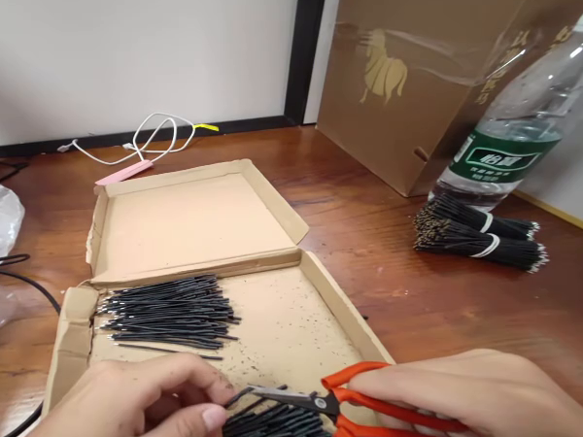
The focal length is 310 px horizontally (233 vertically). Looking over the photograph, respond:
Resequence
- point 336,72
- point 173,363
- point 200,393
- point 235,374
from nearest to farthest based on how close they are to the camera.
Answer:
point 173,363 → point 200,393 → point 235,374 → point 336,72

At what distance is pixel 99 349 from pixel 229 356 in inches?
4.17

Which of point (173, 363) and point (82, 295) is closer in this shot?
point (173, 363)

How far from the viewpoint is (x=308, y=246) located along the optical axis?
0.35 m

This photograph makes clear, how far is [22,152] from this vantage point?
1.670 ft

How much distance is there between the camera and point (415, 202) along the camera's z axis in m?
0.45

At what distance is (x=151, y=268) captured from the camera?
27.2 cm

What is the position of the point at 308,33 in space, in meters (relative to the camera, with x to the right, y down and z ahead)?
(0.018, -0.383, 0.550)

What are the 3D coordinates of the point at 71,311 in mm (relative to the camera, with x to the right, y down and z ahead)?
(-177, 102, 214)

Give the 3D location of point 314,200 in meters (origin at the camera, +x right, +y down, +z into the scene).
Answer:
(0.025, -0.029, 0.434)

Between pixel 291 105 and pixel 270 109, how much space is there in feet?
0.13

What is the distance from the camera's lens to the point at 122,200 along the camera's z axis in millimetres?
383

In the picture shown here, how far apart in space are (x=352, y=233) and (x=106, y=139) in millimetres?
509

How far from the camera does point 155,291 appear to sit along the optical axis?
10.15 inches

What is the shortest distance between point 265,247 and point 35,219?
320mm

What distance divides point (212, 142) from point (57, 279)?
42.9 centimetres

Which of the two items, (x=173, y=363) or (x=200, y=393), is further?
(x=200, y=393)

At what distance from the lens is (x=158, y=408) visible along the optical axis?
0.498 ft

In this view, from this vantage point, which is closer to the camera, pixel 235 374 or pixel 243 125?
pixel 235 374

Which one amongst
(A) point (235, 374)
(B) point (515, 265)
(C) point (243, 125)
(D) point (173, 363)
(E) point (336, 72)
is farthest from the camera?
(C) point (243, 125)

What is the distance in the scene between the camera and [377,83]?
0.48m

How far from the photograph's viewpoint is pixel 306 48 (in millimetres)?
568

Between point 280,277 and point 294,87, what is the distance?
492mm
